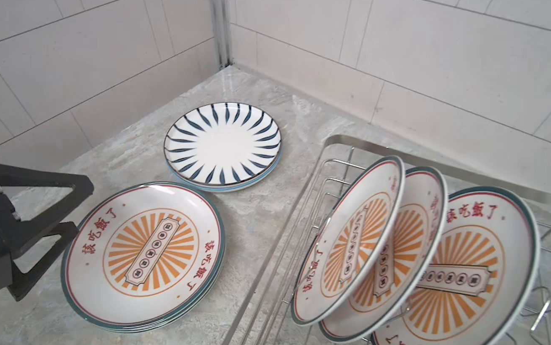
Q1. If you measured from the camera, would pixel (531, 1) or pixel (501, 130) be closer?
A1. pixel (531, 1)

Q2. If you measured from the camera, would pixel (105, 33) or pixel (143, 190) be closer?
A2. pixel (143, 190)

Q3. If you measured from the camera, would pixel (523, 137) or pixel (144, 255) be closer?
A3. pixel (144, 255)

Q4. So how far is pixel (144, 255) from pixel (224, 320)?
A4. about 13.1 centimetres

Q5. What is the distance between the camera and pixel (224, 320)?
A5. about 32.1 centimetres

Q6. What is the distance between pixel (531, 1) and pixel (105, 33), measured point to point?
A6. about 64.5 centimetres

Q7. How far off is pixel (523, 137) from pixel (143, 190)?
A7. about 58.4 centimetres

